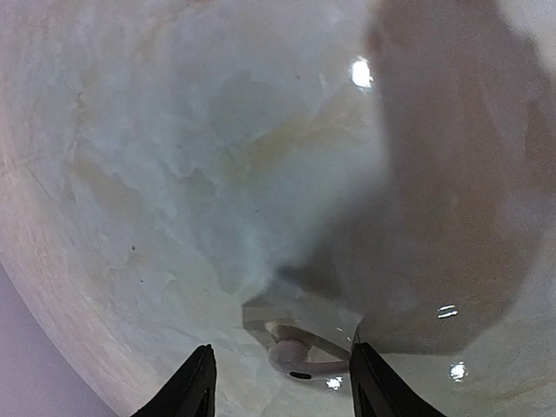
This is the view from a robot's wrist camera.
(1) I need the actual distance from pixel (x=137, y=24) to pixel (x=497, y=282), not the on-screen one. I need it in centimeters.
Solution: About 13.8 cm.
(2) Pick the nearer of pixel (x=497, y=282) and pixel (x=81, y=299).
Solution: Pixel (x=497, y=282).
(3) Could you check which is nearer to the camera, pixel (x=256, y=84) or pixel (x=217, y=294)?
Solution: Pixel (x=256, y=84).
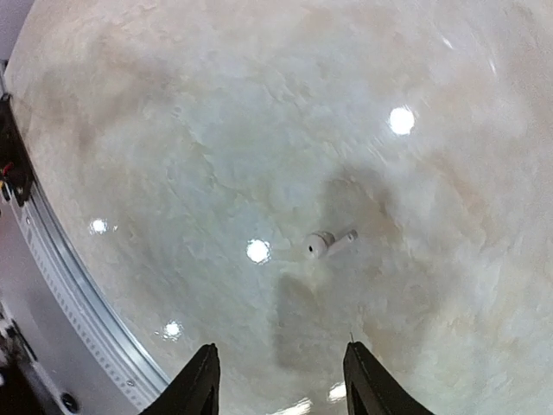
(4) I need the actual distance from pixel (x=87, y=318) to pixel (x=360, y=278), not the on-screen one. I need it in centimeters.
Solution: About 34.0 cm.
(5) Pick the nearer of pixel (x=87, y=318) and pixel (x=360, y=278).
Solution: Pixel (x=360, y=278).
(6) Could you check which is nearer to the camera, pixel (x=259, y=17) or pixel (x=125, y=194)?
Solution: Pixel (x=259, y=17).
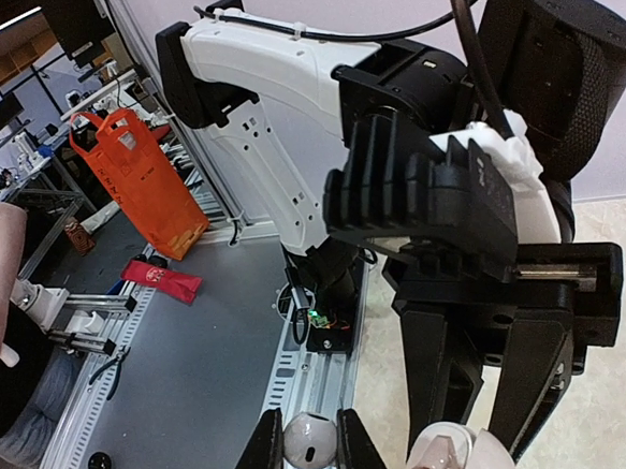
(7) I need the actual distance from pixel (x=506, y=255) to pixel (x=483, y=66), not the on-screen one. I need it in centimeters.
Solution: About 4.8 cm.
(8) Pick the nearer of pixel (x=280, y=173) and pixel (x=528, y=305).
Solution: Pixel (x=528, y=305).
(9) Could you check which is nearer to the camera, pixel (x=103, y=214) or pixel (x=521, y=356)?
Solution: Pixel (x=521, y=356).
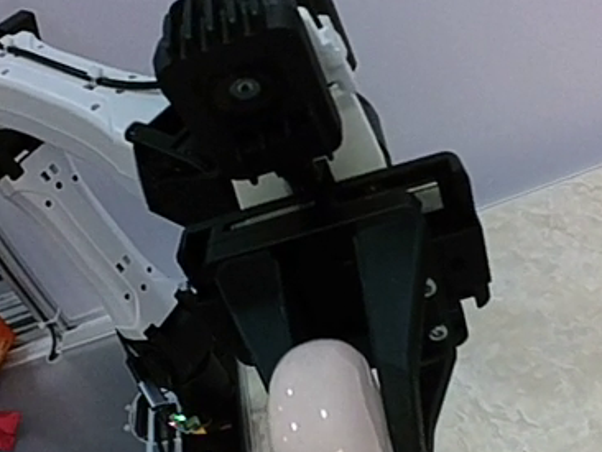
(10) I need the actual distance from pixel (x=300, y=92) to pixel (x=589, y=304), not the on-screen one. I need it in centimeters.
Solution: About 53.2 cm.
(11) Pick the nearer of pixel (x=135, y=81) and pixel (x=334, y=214).
Solution: Pixel (x=334, y=214).
(12) Could you check which is nearer to the camera, pixel (x=589, y=304) or pixel (x=300, y=92)?
Solution: Pixel (x=300, y=92).
